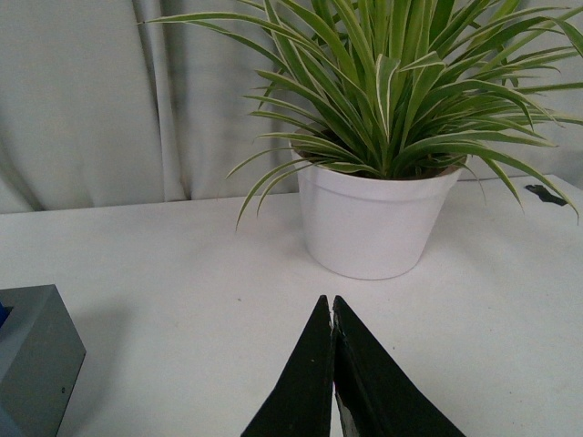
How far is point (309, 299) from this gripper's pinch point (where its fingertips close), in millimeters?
283

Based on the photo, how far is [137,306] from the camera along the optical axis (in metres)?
0.367

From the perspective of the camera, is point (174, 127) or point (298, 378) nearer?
point (298, 378)

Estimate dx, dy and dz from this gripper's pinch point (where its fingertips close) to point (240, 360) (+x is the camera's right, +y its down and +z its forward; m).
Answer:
(-0.053, 0.096, 0.213)

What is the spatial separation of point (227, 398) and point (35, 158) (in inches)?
16.77

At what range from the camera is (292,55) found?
0.334 meters

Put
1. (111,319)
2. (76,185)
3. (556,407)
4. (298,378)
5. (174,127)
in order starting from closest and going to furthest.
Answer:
(298,378) → (556,407) → (111,319) → (174,127) → (76,185)

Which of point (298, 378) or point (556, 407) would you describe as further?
point (556, 407)

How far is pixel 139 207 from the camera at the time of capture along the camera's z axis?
1.772 ft

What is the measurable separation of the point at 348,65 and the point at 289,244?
0.226 metres

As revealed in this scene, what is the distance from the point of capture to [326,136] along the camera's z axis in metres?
0.388

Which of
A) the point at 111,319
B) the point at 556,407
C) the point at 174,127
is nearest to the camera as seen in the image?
the point at 556,407

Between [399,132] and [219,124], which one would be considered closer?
[399,132]

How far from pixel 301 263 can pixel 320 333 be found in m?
0.348

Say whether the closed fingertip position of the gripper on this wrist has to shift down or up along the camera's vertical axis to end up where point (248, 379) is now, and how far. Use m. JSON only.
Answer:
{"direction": "down", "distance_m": 0.106}

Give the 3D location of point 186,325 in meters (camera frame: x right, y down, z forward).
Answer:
(-0.101, 0.098, 0.346)

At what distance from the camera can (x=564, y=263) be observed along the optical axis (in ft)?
1.412

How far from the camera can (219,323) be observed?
34.8 centimetres

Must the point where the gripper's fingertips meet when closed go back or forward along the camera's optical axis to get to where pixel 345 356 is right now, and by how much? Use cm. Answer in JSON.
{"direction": "back", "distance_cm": 2.3}

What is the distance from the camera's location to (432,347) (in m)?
0.326

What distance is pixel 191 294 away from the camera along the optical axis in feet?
1.252

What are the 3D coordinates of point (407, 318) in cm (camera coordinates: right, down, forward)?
(11.4, 9.4, 35.5)

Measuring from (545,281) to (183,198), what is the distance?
485 mm

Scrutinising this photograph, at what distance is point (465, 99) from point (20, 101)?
50.4 centimetres

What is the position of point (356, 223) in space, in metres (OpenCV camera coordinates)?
(0.063, 0.001, 0.353)

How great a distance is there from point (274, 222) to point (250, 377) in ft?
0.793

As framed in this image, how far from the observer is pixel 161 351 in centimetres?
32.0
